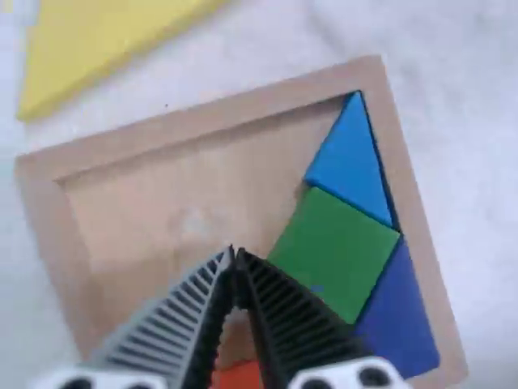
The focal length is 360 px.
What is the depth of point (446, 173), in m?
0.135
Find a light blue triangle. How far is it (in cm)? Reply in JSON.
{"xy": [344, 169], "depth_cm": 12.3}
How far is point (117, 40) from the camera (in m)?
0.115
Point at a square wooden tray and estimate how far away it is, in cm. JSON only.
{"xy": [130, 204], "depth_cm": 12.2}
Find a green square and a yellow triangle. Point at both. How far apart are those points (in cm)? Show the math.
Green square: pixel (332, 247), depth: about 12.2 cm
Yellow triangle: pixel (82, 38), depth: about 11.5 cm
Difference across the image: about 10.4 cm
Depth difference = 12.2 - 11.5 = 0.7 cm
Total distance = sqrt(difference across the image^2 + depth difference^2) = sqrt(10.4^2 + 0.7^2) = 10.4 cm
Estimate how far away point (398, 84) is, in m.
0.133
